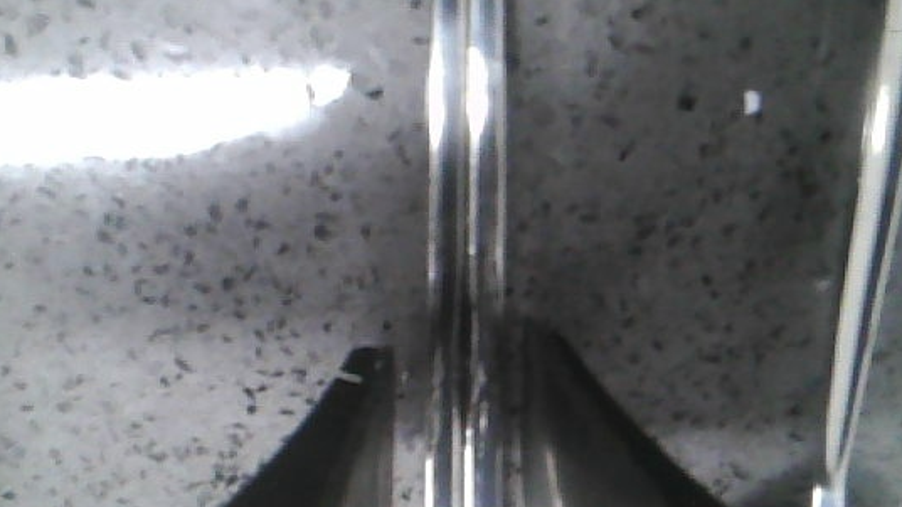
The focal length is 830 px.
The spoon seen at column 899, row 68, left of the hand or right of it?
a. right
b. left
a. right
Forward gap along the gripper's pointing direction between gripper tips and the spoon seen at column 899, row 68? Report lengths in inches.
0.6 in.
